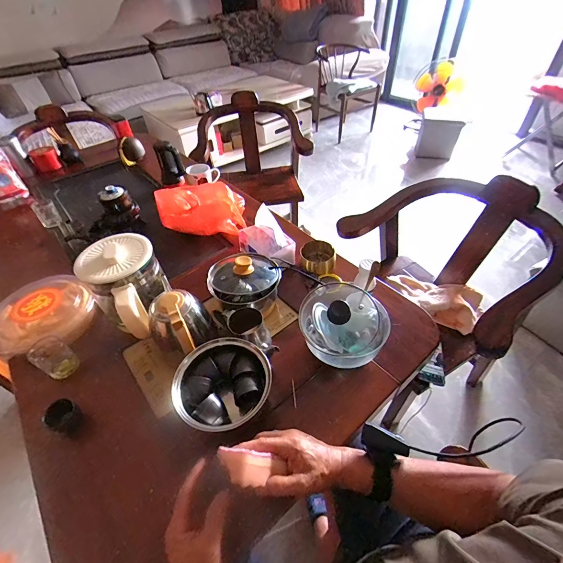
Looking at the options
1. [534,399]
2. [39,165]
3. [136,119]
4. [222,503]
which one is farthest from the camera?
[136,119]

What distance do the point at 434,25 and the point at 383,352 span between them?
211.6cm

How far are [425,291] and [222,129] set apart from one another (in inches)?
74.45

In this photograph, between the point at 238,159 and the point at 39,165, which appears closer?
the point at 39,165

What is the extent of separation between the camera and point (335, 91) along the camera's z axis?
2.11 metres

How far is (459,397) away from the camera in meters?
1.17

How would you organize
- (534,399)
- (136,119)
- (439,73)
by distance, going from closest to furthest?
(534,399) → (439,73) → (136,119)

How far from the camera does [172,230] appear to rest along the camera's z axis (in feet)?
3.04

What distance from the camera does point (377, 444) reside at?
471 millimetres

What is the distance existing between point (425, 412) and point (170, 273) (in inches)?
40.75

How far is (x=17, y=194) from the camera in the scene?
109.8cm

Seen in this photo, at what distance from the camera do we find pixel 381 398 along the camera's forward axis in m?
0.60

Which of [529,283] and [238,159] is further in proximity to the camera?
[238,159]

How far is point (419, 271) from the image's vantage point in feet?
3.67

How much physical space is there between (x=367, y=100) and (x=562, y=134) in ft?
3.70

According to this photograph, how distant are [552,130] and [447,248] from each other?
109.7cm

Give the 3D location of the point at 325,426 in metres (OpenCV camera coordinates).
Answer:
(0.089, 0.291, 0.616)

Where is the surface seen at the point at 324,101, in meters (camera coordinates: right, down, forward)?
(0.320, -1.341, 2.291)

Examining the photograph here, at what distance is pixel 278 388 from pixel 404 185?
87.07 inches

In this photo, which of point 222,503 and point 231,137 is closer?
point 222,503

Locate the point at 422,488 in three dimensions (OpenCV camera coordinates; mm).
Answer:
(201, 293, 435)

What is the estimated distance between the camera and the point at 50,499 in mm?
488

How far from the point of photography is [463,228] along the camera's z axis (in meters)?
1.12
